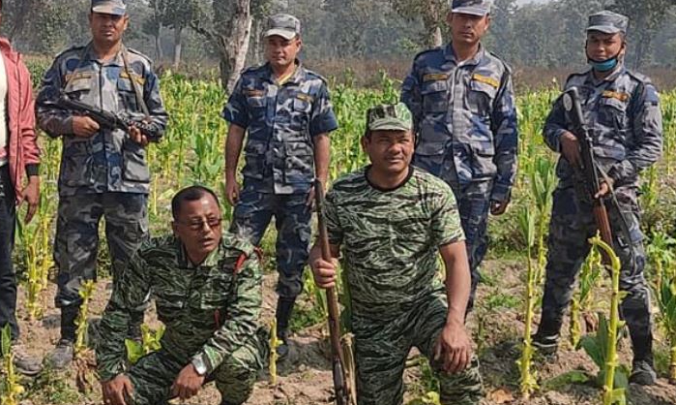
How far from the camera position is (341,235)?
369 cm

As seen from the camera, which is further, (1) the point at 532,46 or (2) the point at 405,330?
(1) the point at 532,46

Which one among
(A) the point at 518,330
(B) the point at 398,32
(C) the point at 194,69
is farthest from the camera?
(B) the point at 398,32

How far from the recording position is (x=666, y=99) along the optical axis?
1784 centimetres

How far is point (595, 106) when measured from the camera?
4629mm

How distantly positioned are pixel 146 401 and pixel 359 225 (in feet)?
4.09

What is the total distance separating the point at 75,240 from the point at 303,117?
4.75 feet

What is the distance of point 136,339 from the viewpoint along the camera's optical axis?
442 cm

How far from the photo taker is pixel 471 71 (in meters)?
4.70

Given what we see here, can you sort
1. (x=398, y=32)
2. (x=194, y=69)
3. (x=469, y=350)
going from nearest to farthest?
(x=469, y=350), (x=194, y=69), (x=398, y=32)

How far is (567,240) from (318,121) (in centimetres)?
152

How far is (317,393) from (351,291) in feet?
3.03

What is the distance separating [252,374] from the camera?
147 inches

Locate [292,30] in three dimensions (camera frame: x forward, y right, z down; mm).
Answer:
(4608, -256, -964)

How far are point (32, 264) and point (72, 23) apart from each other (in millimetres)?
62191

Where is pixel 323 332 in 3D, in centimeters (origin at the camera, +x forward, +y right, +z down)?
(523, -10, 82)

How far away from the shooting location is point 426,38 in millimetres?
27439

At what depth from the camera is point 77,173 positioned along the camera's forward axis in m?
4.43

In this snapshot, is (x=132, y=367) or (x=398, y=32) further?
(x=398, y=32)

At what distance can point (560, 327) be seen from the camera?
194 inches

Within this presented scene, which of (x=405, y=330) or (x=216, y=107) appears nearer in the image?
(x=405, y=330)

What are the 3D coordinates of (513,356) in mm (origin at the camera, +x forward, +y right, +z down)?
(5048, 1033, 909)

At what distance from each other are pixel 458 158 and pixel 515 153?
369 millimetres
